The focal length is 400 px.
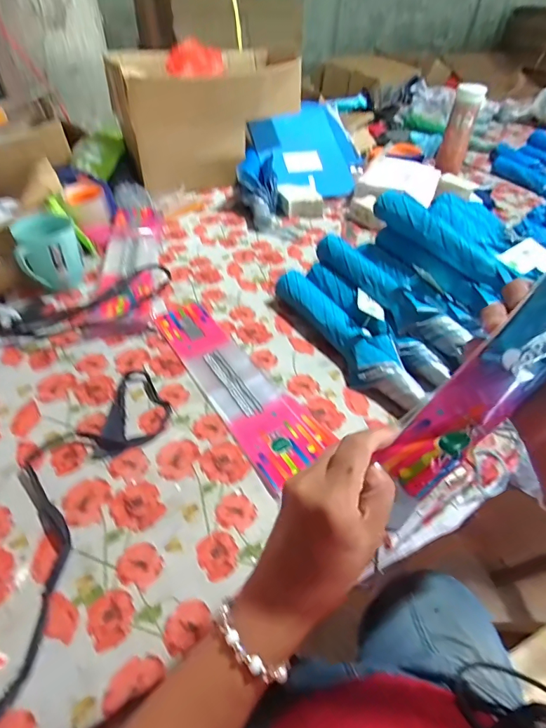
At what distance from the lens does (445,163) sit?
100.6cm

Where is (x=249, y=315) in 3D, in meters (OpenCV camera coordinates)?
(-0.037, -0.075, 0.619)

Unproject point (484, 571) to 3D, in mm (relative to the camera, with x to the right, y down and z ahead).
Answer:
(558, 549, 1044)

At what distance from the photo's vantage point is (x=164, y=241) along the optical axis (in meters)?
0.77

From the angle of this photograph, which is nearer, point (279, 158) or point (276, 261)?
point (276, 261)

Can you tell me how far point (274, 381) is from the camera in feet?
1.71

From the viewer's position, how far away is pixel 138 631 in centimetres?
31.9

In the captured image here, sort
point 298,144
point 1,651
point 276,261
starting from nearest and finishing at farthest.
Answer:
1. point 1,651
2. point 276,261
3. point 298,144

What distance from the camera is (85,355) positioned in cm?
54.2

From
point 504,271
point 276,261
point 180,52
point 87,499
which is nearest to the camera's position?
point 87,499

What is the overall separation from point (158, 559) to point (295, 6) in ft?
5.47

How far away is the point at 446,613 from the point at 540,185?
106.9 cm

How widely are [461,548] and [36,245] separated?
3.869 feet

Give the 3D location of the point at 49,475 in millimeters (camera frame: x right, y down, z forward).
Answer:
(-233, 116, 412)

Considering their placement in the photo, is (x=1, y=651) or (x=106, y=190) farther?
(x=106, y=190)

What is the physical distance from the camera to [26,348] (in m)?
0.55

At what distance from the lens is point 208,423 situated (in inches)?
18.49

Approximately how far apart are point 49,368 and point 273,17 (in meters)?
1.45

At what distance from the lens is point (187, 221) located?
845 millimetres

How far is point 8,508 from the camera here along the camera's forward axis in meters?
0.39

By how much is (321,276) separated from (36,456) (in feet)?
1.51

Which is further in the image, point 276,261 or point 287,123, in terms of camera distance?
point 287,123

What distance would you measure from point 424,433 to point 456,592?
0.39 metres
